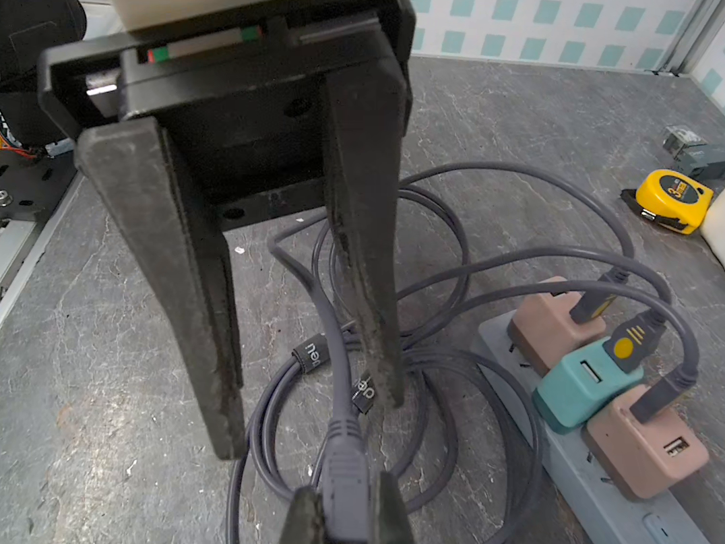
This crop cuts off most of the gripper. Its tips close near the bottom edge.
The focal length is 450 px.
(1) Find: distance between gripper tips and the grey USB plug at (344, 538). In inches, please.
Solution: roughly 0.4 in
